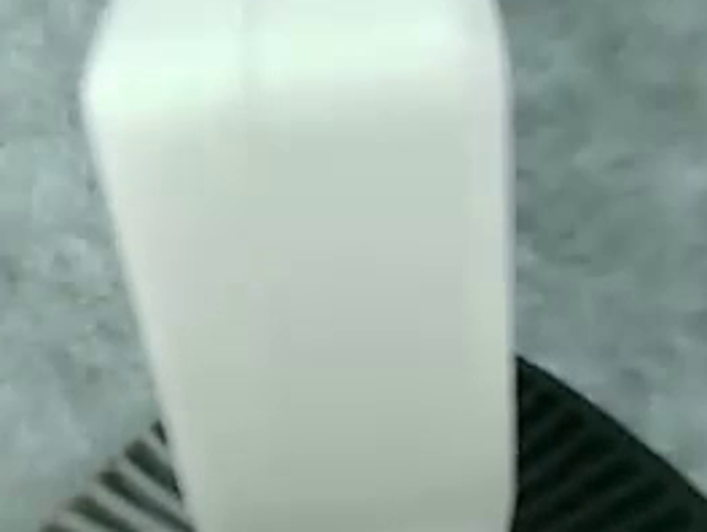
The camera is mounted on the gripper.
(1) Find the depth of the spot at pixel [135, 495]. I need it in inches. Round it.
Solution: Approximately 4 in
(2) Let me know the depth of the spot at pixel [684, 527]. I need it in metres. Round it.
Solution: Approximately 0.09 m
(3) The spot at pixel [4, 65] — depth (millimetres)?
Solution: Approximately 146 mm
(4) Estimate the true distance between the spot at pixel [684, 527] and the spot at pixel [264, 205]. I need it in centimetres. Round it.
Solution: Approximately 4 cm
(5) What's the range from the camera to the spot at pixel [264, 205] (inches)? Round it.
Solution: Approximately 3 in
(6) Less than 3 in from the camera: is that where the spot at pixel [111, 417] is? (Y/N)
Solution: N
